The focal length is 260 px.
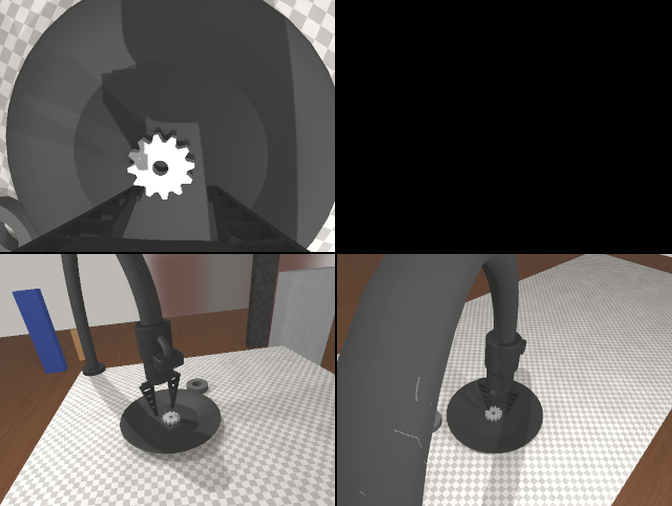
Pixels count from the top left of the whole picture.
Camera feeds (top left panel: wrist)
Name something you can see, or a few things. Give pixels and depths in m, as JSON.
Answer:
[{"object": "plate", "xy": [186, 89], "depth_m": 0.175}, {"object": "gear", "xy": [155, 176], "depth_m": 0.180}]

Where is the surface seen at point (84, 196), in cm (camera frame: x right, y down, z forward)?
(-6.6, 5.5, 19.8)

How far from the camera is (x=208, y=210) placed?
18.8cm

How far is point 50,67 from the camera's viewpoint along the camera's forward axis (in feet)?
0.563

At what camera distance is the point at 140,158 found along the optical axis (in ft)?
0.587

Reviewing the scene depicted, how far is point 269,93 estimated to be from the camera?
16.5 cm

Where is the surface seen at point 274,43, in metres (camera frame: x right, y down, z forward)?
(0.067, -0.052, 0.151)

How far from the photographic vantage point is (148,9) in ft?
0.518

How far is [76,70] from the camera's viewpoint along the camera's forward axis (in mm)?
176

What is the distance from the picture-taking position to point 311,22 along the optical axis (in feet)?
0.525

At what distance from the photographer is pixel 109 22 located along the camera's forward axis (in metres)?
0.163
